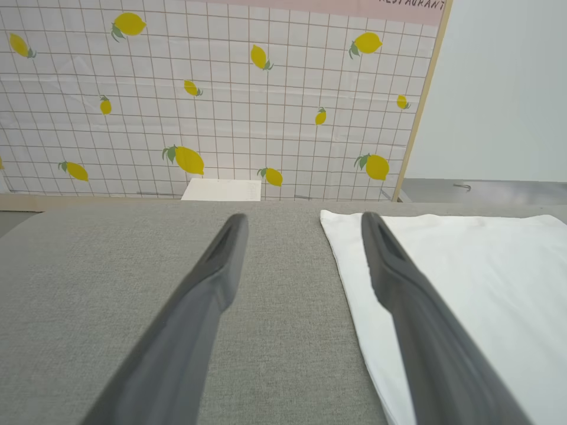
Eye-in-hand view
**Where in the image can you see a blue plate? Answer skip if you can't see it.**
skip

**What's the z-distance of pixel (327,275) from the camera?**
About 28.2 cm

